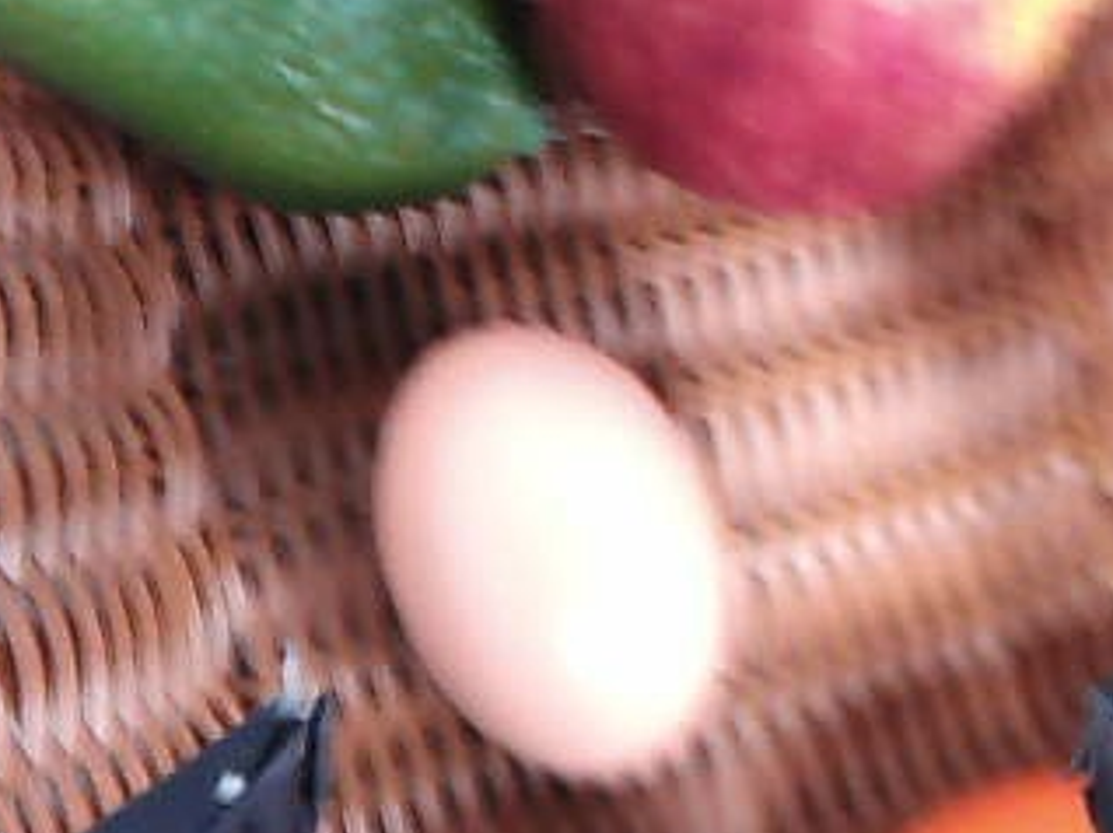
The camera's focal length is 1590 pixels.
Not the length, the width: how wide is the egg at (551, 540)? Answer in centimetres. No need to be exact.
4 cm

At what distance from the camera does the egg at (551, 540) appear? Answer in centimetres. No need to be exact.
20 cm

